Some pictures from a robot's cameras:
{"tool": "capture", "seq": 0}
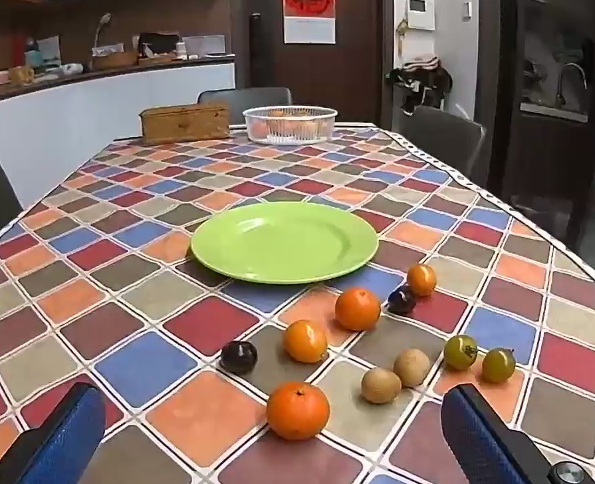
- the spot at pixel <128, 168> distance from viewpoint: 89.3 centimeters.
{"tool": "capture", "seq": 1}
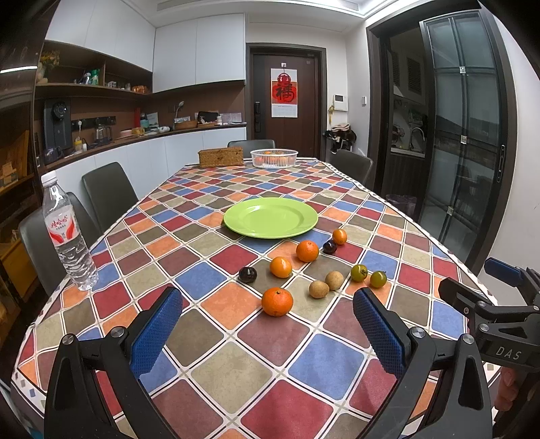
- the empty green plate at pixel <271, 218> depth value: 51.2 centimeters.
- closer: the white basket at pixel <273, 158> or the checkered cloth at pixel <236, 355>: The checkered cloth.
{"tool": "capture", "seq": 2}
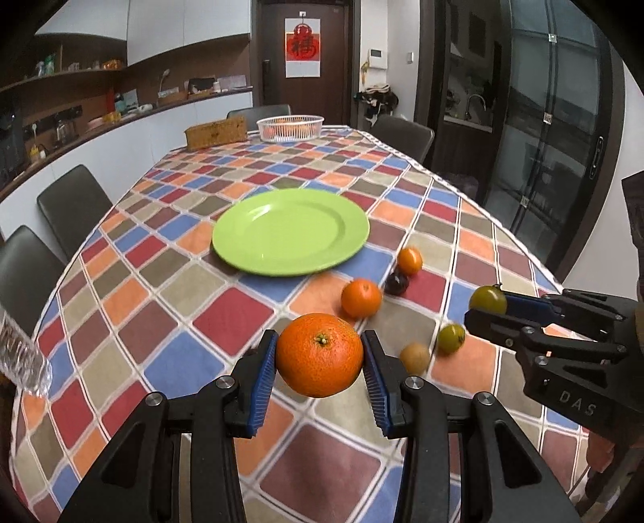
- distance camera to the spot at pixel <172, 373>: 19.2 centimeters.
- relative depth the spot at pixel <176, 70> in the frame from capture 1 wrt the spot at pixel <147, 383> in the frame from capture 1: 139.6 centimeters.
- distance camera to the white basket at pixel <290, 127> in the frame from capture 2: 78.5 centimeters.
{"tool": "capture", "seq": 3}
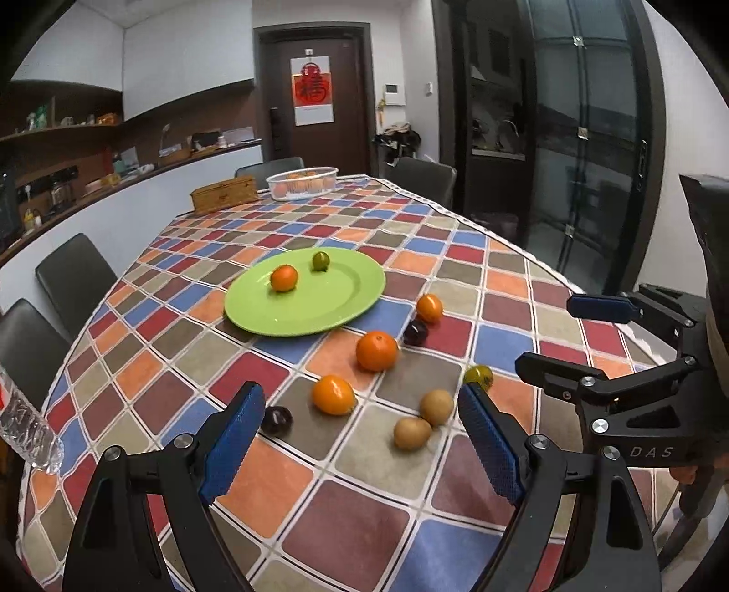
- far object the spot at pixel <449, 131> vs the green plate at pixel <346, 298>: The spot at pixel <449, 131>.
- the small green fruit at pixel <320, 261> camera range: 41.9 centimeters.
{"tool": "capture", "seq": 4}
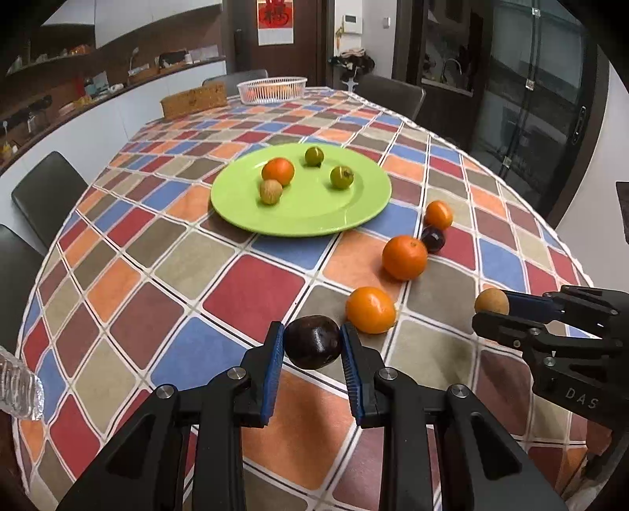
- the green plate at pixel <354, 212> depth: 24.3 centimeters.
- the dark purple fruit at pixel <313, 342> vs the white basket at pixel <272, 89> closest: The dark purple fruit.
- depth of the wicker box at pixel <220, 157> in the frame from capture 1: 111.3 centimeters.
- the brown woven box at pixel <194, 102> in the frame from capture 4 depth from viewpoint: 67.5 centimeters.
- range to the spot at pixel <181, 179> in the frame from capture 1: 93.9 centimeters.
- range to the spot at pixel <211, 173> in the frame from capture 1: 99.0 centimeters.
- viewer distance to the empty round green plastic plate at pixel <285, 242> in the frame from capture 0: 50.9 centimeters.
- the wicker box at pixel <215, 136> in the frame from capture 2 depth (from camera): 82.2 centimeters.
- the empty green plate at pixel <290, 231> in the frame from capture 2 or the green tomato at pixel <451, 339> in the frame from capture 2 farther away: The empty green plate.
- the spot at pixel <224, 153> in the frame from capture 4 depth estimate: 39.2 centimeters.
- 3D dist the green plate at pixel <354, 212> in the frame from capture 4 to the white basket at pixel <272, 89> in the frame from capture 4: 72.7 centimeters.
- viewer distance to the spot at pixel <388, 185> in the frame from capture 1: 205.4 centimeters.
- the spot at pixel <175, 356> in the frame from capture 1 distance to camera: 19.7 centimeters.
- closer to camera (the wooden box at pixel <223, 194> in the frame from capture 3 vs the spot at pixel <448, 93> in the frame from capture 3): The wooden box at pixel <223, 194> in the frame from capture 3.
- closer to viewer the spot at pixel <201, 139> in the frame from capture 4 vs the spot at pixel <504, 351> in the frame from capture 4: The spot at pixel <504, 351> in the frame from capture 4.
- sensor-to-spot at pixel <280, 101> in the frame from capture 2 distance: 197.0 centimeters.
